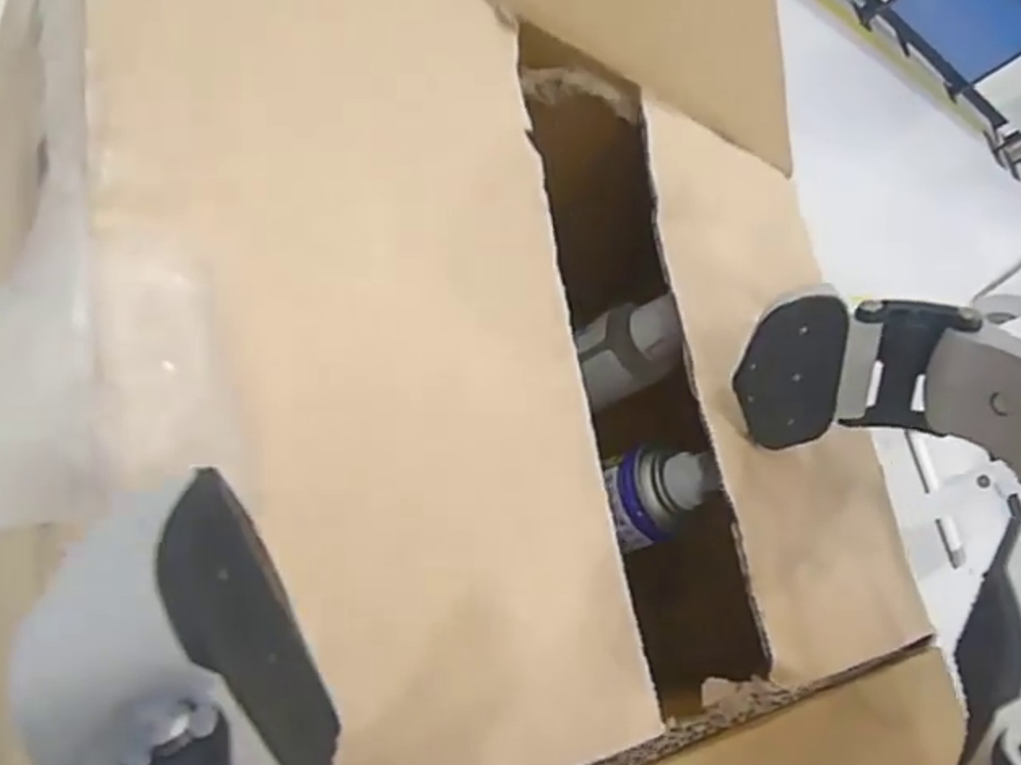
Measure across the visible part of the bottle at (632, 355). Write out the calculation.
Real span ~ 3.7 cm
Endpoints: (610, 311), (648, 386)
Span in pixels = sqrt((648 - 610)**2 + (386 - 311)**2) = 84 px
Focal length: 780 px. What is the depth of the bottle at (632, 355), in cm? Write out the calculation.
Distance = focal length * real span / span in pixels = 780 * 3.7 / 84 = 34.4 cm
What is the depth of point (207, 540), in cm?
9.7
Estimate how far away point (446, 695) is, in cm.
16.2
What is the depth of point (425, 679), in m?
0.160
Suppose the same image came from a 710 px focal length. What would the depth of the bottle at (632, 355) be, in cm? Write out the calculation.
Distance = focal length * real span / span in pixels = 710 * 3.7 / 84 = 31.3 cm
